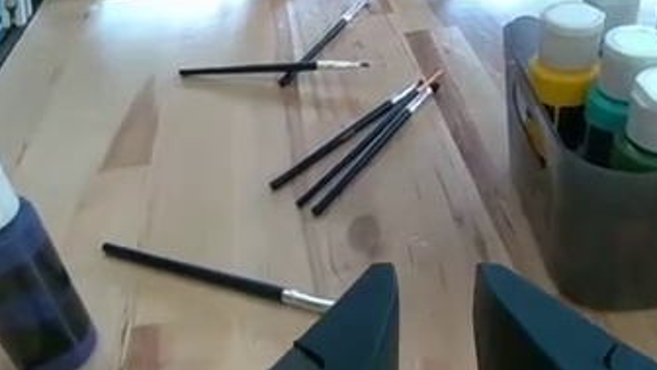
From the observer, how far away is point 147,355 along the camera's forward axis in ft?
0.922

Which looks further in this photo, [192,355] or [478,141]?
[478,141]

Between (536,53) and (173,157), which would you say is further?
(173,157)

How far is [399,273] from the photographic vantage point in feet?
0.991

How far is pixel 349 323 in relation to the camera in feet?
0.258

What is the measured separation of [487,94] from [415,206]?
0.124 meters

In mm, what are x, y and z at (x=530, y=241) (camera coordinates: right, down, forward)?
(101, 28, 308)

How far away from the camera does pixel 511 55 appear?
0.996 ft

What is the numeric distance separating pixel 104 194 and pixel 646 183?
11.36 inches

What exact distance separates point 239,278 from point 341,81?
194mm

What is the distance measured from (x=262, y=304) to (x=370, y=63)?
23.2 cm

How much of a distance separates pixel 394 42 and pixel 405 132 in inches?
4.90

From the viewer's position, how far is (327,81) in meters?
0.452

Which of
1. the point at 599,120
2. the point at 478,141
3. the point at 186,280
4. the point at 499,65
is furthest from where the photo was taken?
the point at 499,65

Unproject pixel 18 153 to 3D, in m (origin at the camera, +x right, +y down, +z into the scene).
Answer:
(-0.196, -0.020, 0.419)

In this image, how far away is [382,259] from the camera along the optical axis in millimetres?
310

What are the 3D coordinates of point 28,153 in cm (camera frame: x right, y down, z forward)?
(-19.0, -2.0, 41.8)

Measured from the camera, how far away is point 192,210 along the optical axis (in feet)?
1.169

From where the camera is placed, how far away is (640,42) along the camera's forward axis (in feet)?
0.804

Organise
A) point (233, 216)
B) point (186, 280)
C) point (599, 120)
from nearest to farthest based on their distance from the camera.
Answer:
point (599, 120)
point (186, 280)
point (233, 216)

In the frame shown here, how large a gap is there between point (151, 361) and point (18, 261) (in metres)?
0.071

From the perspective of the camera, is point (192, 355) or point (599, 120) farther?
point (192, 355)

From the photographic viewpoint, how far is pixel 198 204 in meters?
0.359
